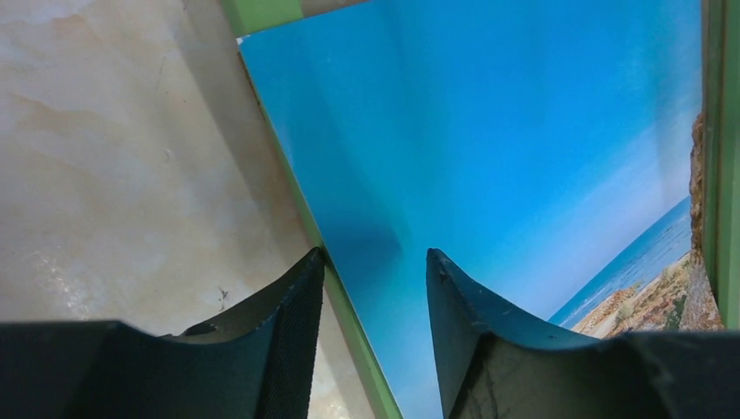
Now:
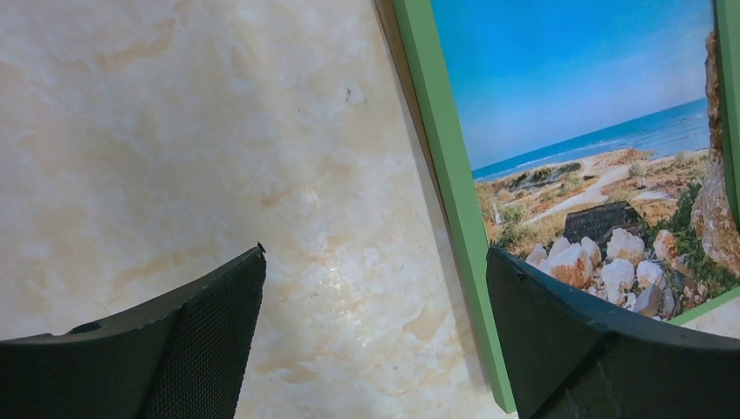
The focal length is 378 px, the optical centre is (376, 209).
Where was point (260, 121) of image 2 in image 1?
hidden
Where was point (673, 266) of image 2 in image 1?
hidden
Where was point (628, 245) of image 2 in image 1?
hidden
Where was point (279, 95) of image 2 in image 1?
hidden
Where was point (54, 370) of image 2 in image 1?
on the gripper
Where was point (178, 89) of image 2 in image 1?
out of view
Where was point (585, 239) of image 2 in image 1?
hidden
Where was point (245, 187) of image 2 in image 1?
out of view
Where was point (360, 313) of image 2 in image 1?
out of view
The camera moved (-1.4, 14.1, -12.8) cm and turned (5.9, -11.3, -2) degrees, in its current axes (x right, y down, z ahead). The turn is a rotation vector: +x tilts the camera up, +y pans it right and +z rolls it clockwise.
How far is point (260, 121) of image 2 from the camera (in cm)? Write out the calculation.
Same point in image 1: hidden, so can't triangulate
Depth by eye ≈ 27.4 cm
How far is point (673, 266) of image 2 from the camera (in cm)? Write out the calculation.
Same point in image 1: hidden, so can't triangulate
Depth by eye ≈ 37.4 cm
